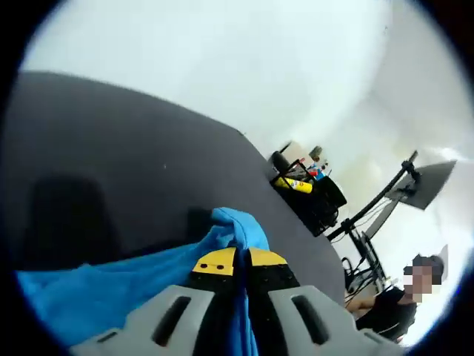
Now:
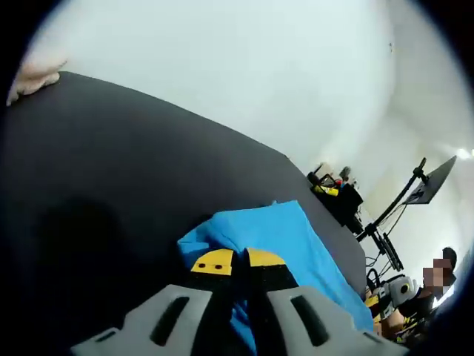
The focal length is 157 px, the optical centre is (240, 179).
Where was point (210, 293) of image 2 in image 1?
on the gripper
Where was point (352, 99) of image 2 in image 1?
[335, 71]
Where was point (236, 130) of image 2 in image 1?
[161, 98]
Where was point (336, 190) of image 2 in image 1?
[309, 186]
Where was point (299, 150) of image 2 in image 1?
[261, 126]
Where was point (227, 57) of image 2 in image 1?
out of view
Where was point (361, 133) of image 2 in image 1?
[338, 112]
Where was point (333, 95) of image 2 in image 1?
[314, 60]
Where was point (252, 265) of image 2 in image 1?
on the gripper
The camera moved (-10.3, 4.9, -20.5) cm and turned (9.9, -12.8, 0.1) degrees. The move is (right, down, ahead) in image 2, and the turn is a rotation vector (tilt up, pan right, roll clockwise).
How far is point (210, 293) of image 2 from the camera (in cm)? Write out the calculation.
Same point in image 1: it moves with the camera, so can't triangulate
Depth ≈ 5.6 cm
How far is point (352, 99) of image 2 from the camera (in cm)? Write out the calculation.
Same point in image 1: (335, 71)
Lens distortion: too large to triangulate
Depth ≈ 75.6 cm
